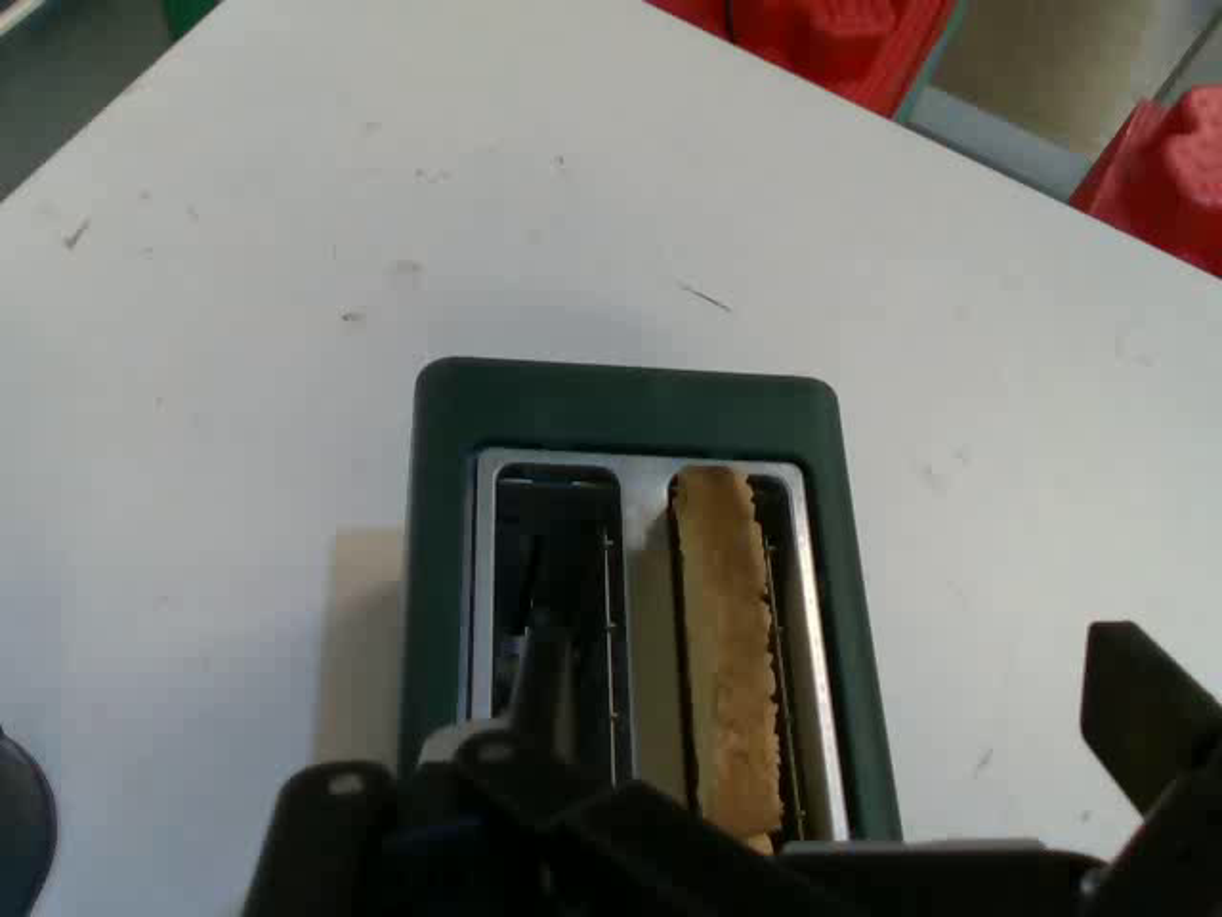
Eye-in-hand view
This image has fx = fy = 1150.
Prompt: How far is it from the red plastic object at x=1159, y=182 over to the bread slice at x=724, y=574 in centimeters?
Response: 61 centimetres.

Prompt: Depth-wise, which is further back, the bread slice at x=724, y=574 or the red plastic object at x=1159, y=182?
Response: The red plastic object.

